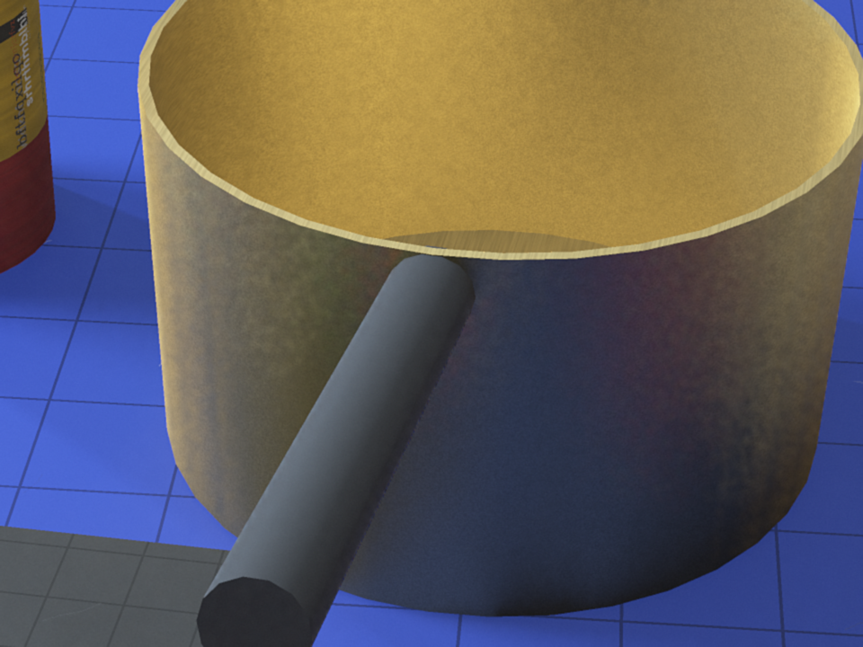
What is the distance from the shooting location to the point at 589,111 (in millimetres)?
798

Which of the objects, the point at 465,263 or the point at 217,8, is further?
the point at 217,8

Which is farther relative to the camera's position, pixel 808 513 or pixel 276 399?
pixel 808 513

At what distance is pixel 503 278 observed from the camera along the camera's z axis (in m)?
0.608

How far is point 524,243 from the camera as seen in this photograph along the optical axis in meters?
0.820

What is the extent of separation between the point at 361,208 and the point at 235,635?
363 mm

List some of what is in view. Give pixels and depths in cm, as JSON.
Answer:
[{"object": "pot", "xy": [557, 361], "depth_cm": 62.3}]

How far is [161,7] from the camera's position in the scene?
3.176 ft

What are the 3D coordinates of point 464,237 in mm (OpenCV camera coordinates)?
(11, -28, 823)

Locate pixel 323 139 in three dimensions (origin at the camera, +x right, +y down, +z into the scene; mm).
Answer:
(-34, -58, 791)

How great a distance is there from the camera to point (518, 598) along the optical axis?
668 millimetres

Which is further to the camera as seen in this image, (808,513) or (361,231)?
(361,231)

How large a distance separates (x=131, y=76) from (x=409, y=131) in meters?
0.159

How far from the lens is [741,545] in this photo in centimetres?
69.3

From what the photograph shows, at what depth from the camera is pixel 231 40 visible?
74.5 centimetres

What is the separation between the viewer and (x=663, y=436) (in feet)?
2.124

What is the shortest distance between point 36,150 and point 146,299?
0.199ft

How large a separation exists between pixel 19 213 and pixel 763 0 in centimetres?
24.7
